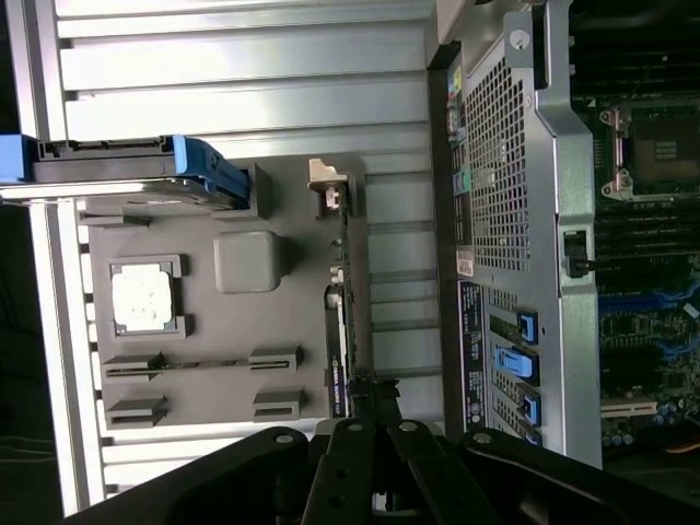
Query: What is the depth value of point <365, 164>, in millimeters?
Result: 342
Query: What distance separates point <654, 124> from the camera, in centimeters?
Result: 32.5
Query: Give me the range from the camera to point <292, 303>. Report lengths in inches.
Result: 13.5
